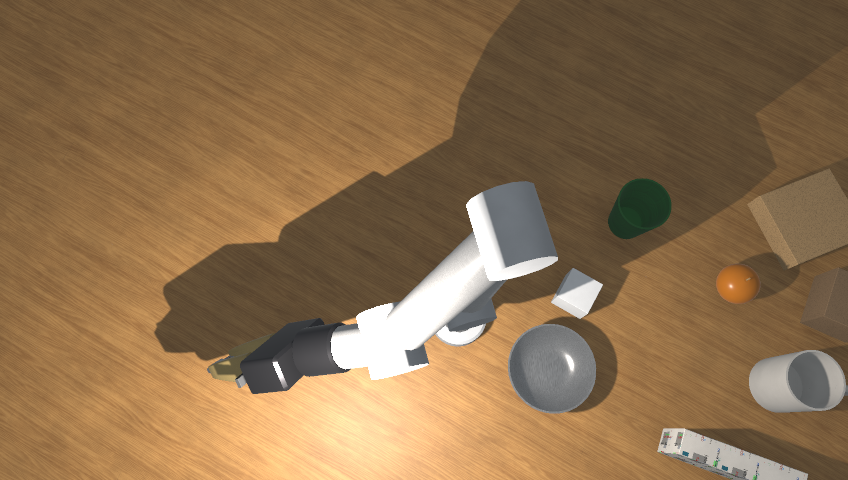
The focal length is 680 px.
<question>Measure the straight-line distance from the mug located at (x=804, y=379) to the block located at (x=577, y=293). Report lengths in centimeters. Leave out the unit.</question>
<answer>39.1</answer>
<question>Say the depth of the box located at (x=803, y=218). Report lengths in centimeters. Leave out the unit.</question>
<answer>113.1</answer>
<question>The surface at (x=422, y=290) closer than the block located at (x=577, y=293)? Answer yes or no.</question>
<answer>Yes.</answer>
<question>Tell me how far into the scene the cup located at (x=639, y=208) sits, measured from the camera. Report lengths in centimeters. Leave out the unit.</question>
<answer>116.1</answer>
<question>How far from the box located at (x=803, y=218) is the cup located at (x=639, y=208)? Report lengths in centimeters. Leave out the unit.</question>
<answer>26.5</answer>
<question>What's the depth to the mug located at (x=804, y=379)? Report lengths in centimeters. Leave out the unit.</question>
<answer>109.1</answer>
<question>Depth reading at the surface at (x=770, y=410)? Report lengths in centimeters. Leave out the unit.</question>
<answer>108.7</answer>
